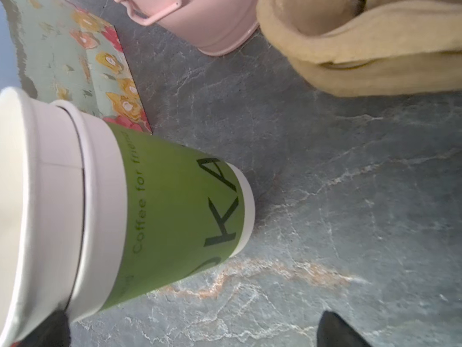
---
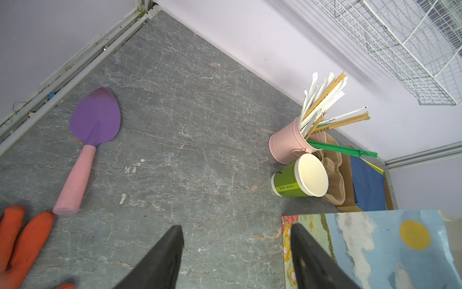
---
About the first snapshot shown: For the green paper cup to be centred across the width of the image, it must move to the right.
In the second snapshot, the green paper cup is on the right.
